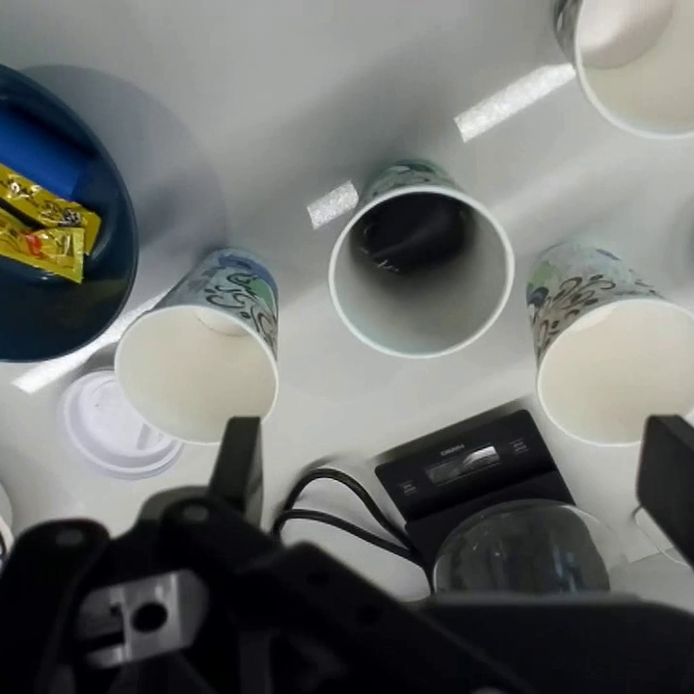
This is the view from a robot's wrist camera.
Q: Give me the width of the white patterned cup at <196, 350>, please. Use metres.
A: 0.103 metres
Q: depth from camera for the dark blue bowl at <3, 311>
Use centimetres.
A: 45.1 centimetres
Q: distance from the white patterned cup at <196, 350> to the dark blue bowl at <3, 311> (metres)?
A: 0.135 metres
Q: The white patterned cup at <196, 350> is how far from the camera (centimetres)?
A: 41.8 centimetres
